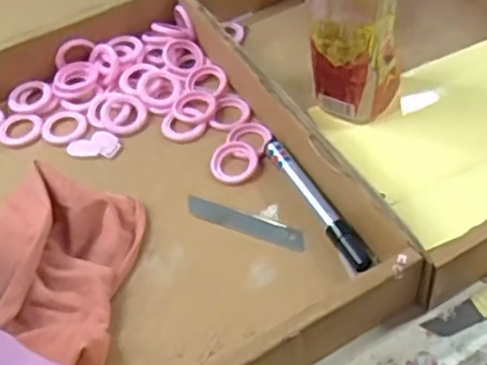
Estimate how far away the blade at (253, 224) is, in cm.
51.1
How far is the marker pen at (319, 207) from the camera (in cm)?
50.7
